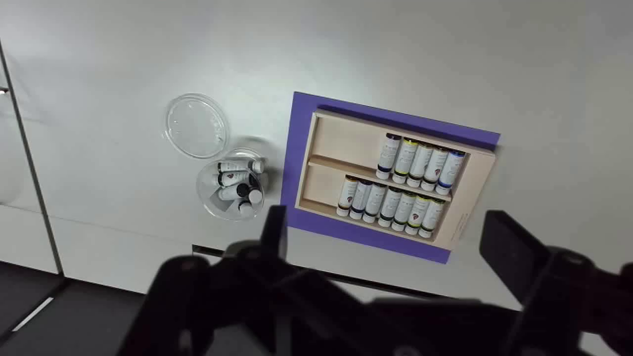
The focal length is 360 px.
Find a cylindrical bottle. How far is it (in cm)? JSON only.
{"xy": [392, 141], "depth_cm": 55.9}
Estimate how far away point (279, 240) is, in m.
0.127
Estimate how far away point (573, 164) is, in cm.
56.0
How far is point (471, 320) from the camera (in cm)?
9.0
